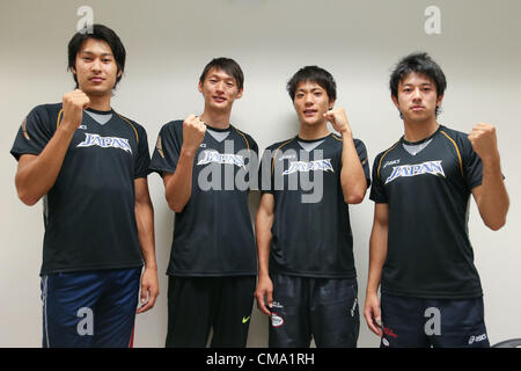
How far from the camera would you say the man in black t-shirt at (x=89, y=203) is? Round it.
1.8 meters
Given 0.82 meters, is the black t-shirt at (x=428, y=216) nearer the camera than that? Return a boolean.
False
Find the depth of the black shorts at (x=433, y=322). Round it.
1.7 meters
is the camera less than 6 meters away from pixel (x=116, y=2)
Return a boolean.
True
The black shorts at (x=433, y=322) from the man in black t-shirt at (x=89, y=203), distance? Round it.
1.4 meters
